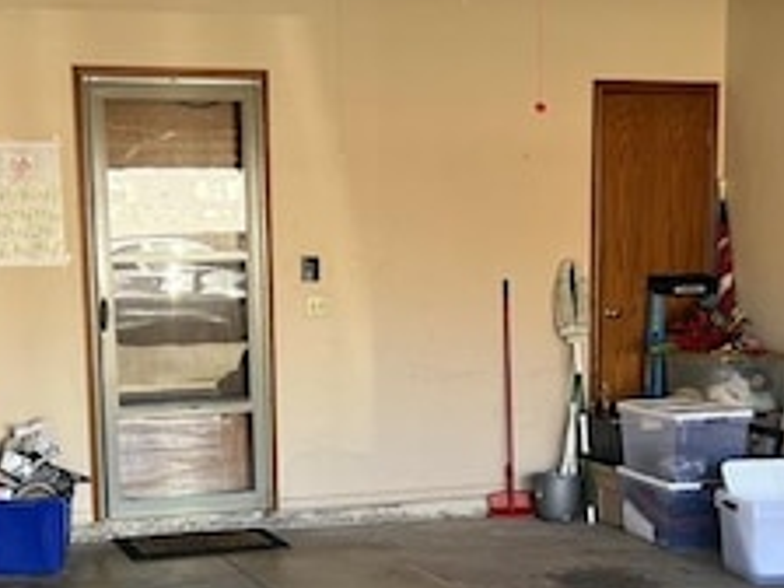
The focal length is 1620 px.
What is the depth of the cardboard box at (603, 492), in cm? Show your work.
Edges: (602, 463), (606, 527)
True size ≈ 33.1 cm
Size in pixels = sqrt((606 - 602)^2 + (527 - 463)^2) = 64 px
Distance = focal length * true size / size in pixels = 1620 * 33.1 / 64 = 837.8 cm
